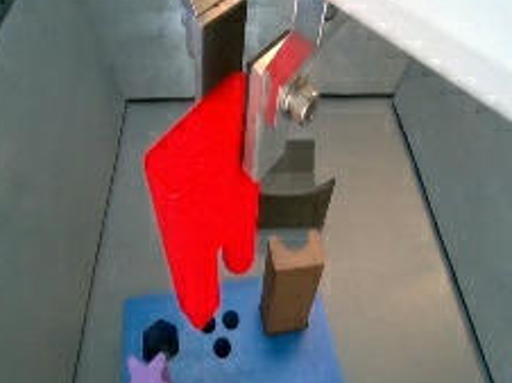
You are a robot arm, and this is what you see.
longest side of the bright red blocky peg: 9.9 centimetres
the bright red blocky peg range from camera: 15.1 centimetres
